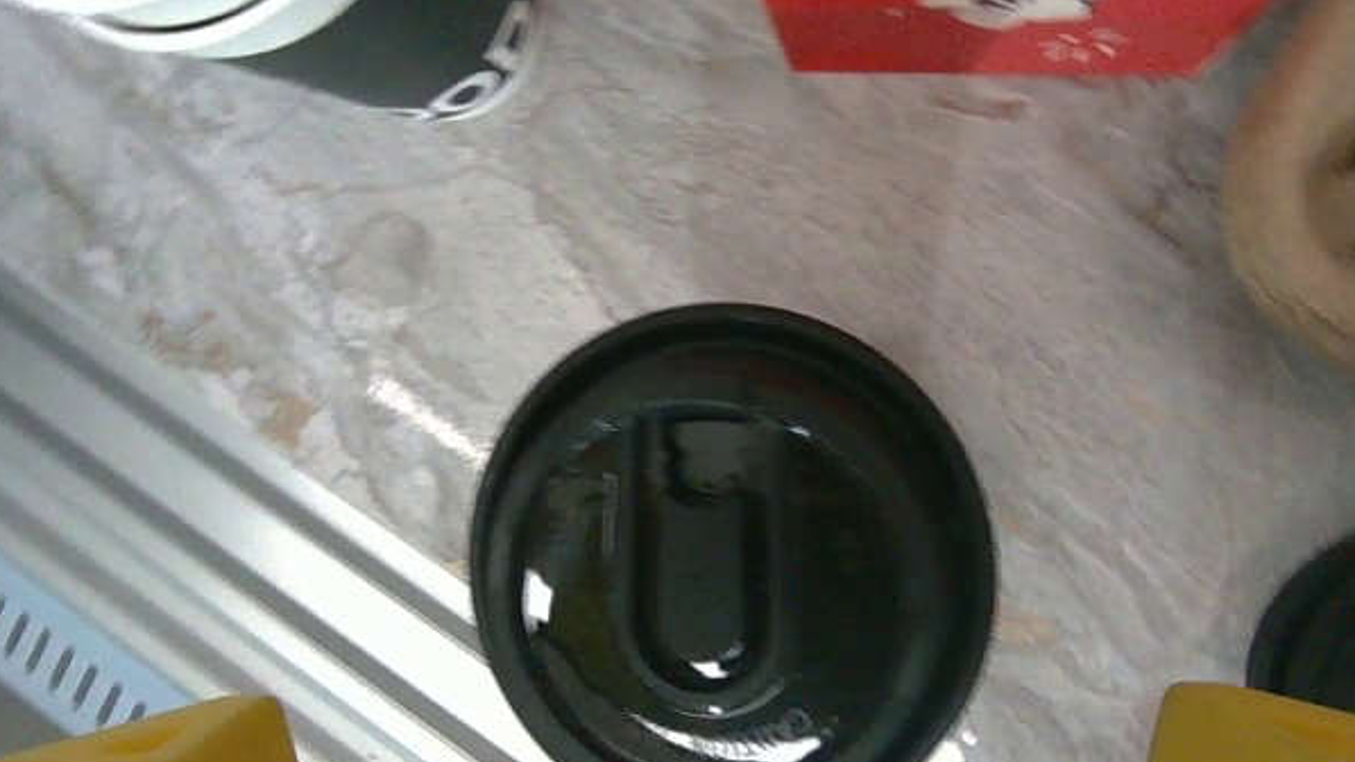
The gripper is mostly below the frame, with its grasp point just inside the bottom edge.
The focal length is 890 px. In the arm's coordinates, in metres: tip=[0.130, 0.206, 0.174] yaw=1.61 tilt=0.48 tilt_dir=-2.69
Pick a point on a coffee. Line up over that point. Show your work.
Coffee: at (730, 561)
Where the gripper would land: (777, 632)
Error right in the picture ≈ -0.007 m
Error up in the picture ≈ 0.010 m
Picture right, in the arm's axes = (cos(yaw), sin(yaw)) = (cos(1.61), sin(1.61)) = (-0.039, 0.999)
Picture up, in the arm's axes = (-sin(yaw), cos(yaw)) = (-0.999, -0.039)
Move = error right × picture right + error up × picture up = -0.007 × (-0.039, 0.999) + 0.010 × (-0.999, -0.039) = (-0.010, -0.007) m
Target = tip + move = (0.130, 0.206) + (-0.010, -0.007) = (0.120, 0.199) m
Length of the move = √((-0.010)² + (-0.007)²) = 0.012 m
Lined up already (within 0.02 m)? 0.012 < 0.02, so yes
